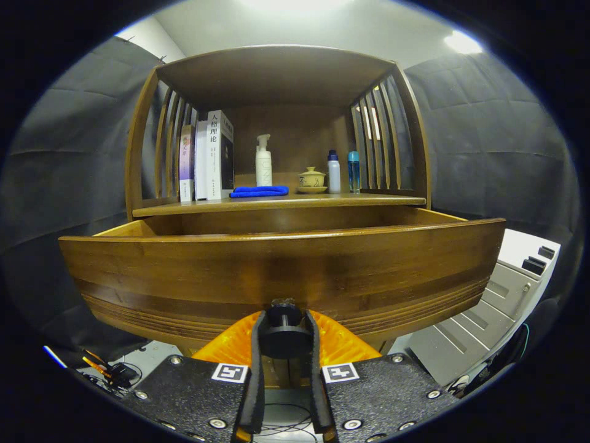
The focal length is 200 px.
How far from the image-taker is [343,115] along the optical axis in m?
0.609

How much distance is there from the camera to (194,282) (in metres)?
0.135

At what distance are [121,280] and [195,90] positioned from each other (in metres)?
0.556

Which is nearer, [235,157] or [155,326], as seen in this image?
[155,326]

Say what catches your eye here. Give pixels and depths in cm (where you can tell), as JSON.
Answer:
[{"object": "slatted wooden hutch", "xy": [274, 73]}, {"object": "small round black drawer knob", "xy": [284, 336], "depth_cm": 10.8}]

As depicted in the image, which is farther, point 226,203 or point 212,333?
point 226,203

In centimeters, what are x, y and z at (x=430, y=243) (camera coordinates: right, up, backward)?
(11.9, -2.1, -14.6)

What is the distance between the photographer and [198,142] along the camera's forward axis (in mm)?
424

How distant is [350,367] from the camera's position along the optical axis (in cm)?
6.0

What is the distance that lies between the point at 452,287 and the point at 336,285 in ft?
0.485

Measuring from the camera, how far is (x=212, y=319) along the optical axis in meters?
0.143

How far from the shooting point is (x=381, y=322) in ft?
0.502

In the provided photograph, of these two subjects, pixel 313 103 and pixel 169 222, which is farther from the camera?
pixel 313 103

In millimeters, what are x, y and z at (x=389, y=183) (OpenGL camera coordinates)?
(239, 111, -463)

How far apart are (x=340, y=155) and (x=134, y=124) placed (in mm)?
602

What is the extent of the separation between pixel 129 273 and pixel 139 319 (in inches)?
2.46

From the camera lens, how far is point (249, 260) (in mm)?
135

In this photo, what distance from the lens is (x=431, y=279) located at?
0.155 m
